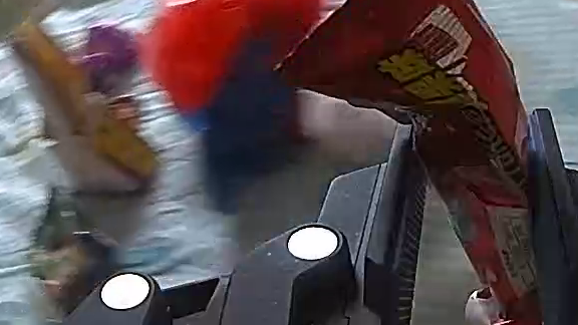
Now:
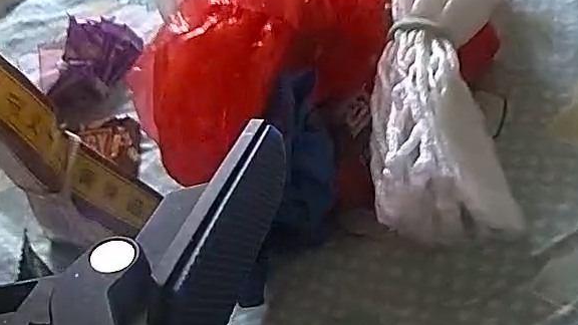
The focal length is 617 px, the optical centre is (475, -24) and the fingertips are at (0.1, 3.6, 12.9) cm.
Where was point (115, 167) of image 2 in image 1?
[127, 129]
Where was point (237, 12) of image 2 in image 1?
[214, 5]
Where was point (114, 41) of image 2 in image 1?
[124, 42]
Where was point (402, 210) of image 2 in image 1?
[352, 149]
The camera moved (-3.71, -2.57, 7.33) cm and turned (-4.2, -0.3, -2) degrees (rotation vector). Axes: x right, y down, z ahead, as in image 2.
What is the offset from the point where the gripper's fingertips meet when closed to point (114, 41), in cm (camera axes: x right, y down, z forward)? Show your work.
Match in image 1: (124, 42)
Lens distortion: noticeable, but triangulation still works here
Corrected for the turn = (124, 42) rotated by (4.2, 0.3, 2) degrees = (129, -16)
Parallax in y = -16 - 41 = -57 px
Pixels from centre = -16 - (-24) = 8 px
Depth = (focal length * move down - pixels from centre * move ahead) / parallax = (617 * (-2.57) - 8 * 7.33) / (-57) = (-1585.69 - 58.64) / (-57) = -1644.33 / (-57) = 28.8 cm
Right of the camera: about -19.3 cm
Down from the camera: about 3.5 cm
From the fingertips = (right, down, depth) - fingertips = (-19.3, 3.5, 28.8) - (0.1, 3.6, 12.9) = (-19.4, -0.1, 15.9) cm
Between the fingers? no
